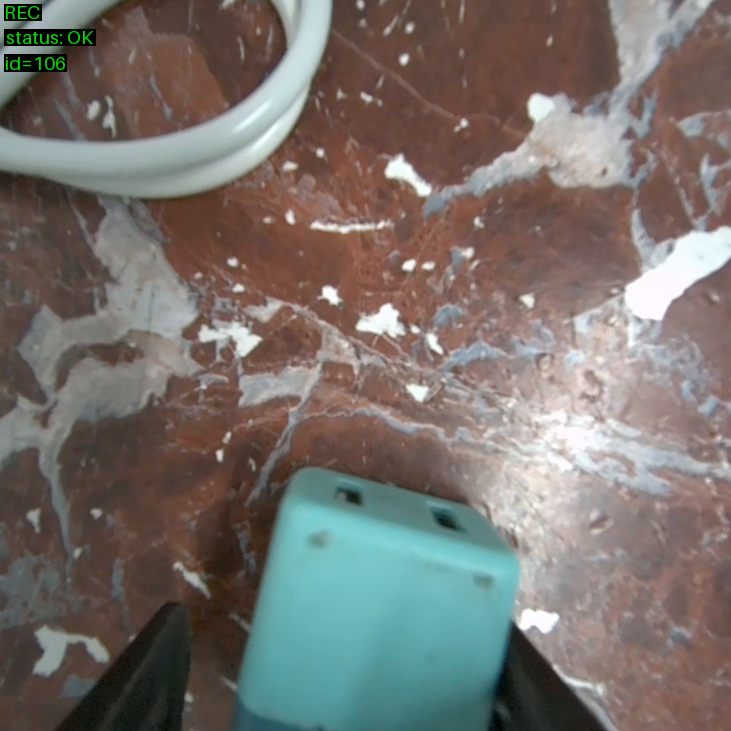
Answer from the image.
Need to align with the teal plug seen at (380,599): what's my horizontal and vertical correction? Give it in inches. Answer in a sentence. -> Correction is 0.3 inches to the right and 1.1 inches up.
